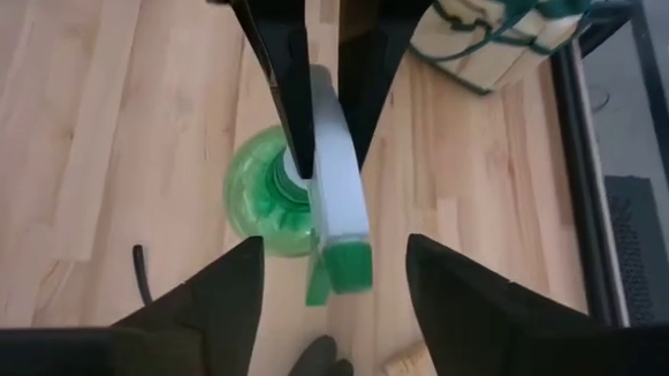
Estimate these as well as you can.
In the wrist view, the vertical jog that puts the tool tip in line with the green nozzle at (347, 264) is 0.2 inches down.
